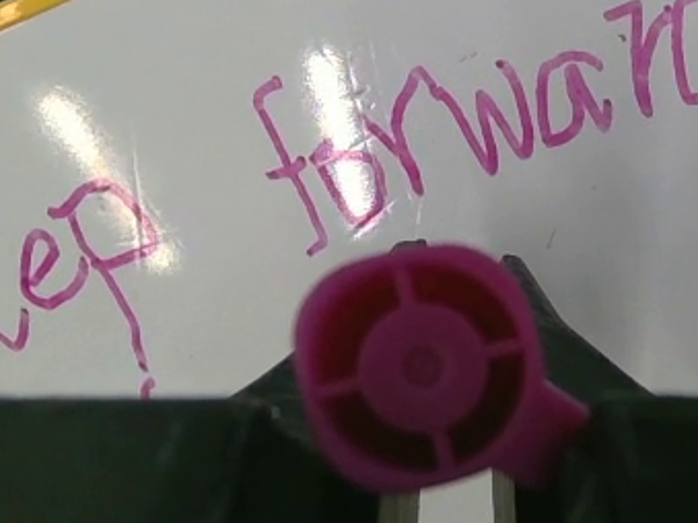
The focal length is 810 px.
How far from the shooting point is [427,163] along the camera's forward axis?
0.202 meters

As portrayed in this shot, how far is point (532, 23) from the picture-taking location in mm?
182

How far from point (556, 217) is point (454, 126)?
0.035 m

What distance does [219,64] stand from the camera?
205mm

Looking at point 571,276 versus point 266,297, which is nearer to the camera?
point 571,276

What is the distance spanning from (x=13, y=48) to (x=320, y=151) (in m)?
0.083

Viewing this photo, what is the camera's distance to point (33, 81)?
8.64 inches

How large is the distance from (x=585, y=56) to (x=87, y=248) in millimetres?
146

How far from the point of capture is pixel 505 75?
18.8 cm

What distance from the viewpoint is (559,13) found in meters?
0.179

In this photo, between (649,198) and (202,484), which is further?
(649,198)

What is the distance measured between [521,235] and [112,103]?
11.2cm

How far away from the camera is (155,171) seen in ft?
0.735

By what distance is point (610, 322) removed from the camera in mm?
210

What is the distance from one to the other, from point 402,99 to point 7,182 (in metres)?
0.114

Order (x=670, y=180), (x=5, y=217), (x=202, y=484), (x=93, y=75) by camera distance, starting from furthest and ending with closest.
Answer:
1. (x=5, y=217)
2. (x=93, y=75)
3. (x=670, y=180)
4. (x=202, y=484)

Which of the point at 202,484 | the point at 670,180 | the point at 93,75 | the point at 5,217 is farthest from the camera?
the point at 5,217

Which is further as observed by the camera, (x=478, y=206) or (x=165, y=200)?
(x=165, y=200)

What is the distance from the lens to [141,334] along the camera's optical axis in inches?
9.69

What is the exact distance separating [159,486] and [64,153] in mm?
208

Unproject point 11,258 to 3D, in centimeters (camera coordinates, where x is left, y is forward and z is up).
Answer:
(9.4, 24.5, 0.2)

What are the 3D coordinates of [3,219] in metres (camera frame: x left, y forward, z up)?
(0.095, 0.241, 0.013)

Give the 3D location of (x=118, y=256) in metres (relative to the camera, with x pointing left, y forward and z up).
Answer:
(0.063, 0.237, 0.002)
